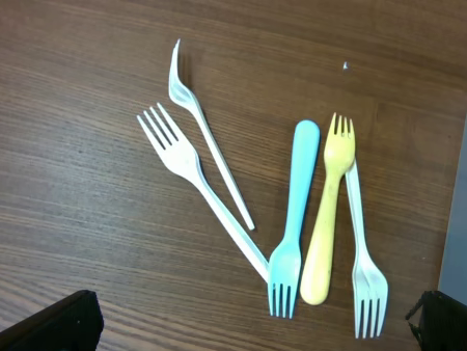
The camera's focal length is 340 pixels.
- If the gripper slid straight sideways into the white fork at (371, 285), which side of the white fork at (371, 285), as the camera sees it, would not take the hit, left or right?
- right
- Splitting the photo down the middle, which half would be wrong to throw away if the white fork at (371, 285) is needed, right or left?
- right
